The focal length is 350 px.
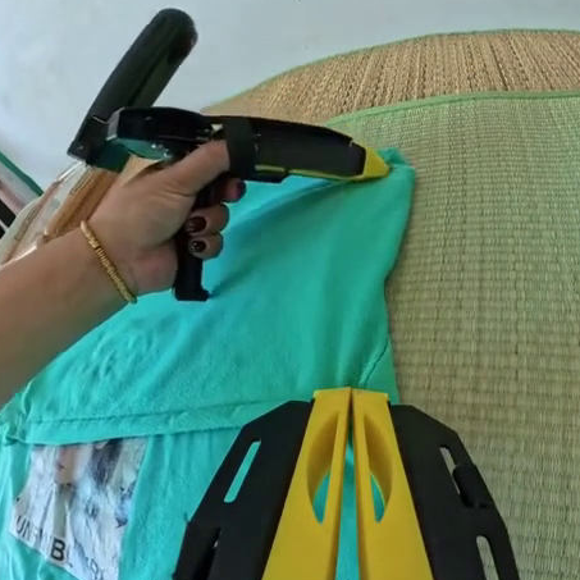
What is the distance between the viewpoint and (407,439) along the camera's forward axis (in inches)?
3.33

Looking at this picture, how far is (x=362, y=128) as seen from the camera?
41.2 centimetres

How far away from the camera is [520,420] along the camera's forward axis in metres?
0.152

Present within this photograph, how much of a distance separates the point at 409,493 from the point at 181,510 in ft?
0.690

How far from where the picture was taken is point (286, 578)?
52 mm

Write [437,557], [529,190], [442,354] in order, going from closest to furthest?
[437,557] → [442,354] → [529,190]

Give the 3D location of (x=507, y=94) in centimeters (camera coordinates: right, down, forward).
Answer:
(23.2, -24.6, 34.6)

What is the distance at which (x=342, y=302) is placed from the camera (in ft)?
0.790

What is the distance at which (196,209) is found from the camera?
0.272 metres

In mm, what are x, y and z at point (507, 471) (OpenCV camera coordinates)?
(109, 86, 139)

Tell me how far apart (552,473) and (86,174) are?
0.928 m

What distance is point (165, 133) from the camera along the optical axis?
0.797 ft

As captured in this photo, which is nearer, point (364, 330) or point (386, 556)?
point (386, 556)

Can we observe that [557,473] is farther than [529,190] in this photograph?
No

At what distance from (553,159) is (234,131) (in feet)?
0.859

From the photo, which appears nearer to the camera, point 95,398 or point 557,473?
point 557,473

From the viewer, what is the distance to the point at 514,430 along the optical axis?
0.151 metres

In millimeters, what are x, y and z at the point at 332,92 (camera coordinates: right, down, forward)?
(53, -309, 526)

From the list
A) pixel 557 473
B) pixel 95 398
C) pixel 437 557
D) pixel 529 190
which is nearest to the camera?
pixel 437 557

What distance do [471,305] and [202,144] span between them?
8.50 inches

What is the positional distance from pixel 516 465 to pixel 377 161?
0.258 meters

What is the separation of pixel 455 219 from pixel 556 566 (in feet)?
0.803

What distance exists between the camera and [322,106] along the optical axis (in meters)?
0.508
